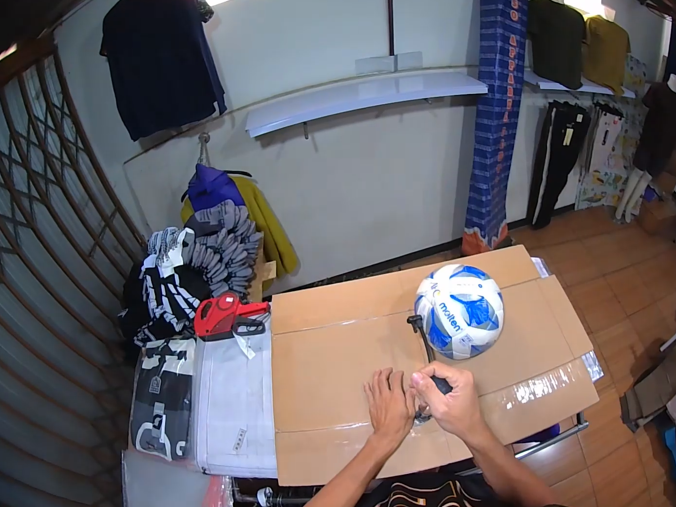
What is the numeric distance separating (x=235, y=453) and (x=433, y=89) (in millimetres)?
1813

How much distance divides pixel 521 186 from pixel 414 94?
107.6cm

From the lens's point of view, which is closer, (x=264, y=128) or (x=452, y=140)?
(x=264, y=128)

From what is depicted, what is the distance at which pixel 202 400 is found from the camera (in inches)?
25.60

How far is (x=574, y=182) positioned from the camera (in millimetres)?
1929

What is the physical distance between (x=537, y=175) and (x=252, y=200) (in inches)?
74.21

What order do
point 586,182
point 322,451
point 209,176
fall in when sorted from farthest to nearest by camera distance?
point 586,182, point 209,176, point 322,451

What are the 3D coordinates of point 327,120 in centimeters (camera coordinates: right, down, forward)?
(-7.6, -72.7, 153.7)

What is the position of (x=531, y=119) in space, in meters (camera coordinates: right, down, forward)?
(1.290, -0.945, 1.585)

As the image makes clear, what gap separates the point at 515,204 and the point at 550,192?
296 mm

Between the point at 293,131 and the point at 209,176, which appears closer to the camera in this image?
the point at 209,176

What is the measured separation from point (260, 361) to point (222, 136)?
1.220 metres

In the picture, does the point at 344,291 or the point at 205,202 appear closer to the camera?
the point at 344,291

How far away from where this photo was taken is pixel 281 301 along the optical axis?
0.805 m

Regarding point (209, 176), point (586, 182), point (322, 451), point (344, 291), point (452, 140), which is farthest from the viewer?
point (586, 182)

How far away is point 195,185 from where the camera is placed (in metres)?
1.217

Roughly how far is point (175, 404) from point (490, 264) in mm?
942

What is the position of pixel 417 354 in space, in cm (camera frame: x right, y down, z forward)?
(17.8, 23.3, 63.9)

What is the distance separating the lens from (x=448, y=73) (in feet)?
4.577

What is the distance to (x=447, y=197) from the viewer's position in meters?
1.816

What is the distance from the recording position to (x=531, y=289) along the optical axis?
66.0 cm

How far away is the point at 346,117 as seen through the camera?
1.543m

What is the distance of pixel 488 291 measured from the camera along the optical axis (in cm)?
56.1
